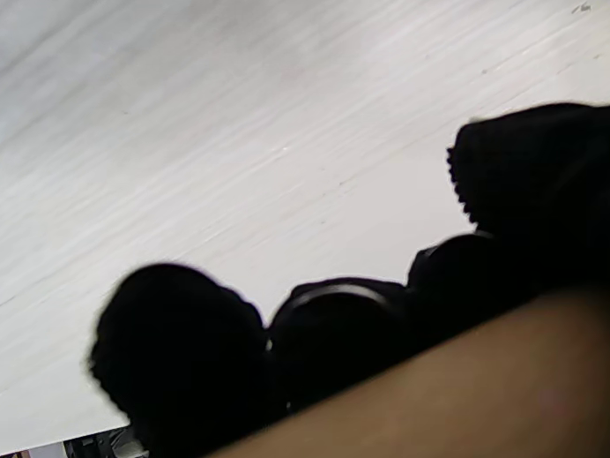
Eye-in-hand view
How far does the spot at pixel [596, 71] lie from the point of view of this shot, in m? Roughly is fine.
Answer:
0.21 m
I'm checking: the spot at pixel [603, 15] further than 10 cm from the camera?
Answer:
yes
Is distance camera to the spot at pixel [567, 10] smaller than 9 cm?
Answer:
no
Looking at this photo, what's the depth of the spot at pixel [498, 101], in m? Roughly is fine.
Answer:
0.21 m
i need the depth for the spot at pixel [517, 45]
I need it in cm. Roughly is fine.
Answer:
18 cm
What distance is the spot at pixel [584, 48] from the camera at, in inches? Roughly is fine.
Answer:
8 in
